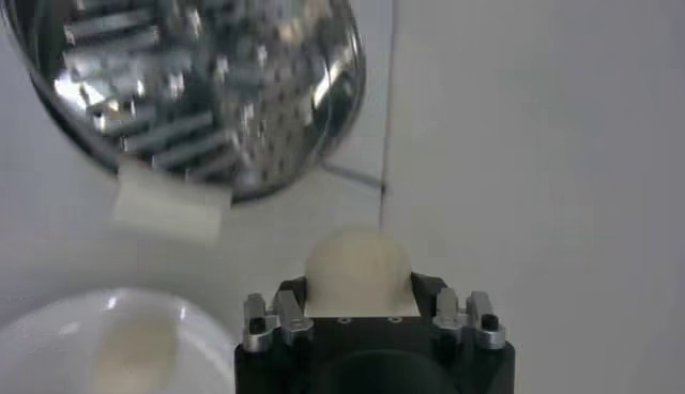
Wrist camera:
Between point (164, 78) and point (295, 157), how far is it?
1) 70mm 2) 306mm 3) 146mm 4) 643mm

3)

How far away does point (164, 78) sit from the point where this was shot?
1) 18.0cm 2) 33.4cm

2)

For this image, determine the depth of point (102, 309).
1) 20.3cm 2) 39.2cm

2)

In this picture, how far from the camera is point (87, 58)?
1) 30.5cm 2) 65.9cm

1)

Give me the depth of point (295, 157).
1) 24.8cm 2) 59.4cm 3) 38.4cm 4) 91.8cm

3)

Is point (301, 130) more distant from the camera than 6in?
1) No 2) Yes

2)

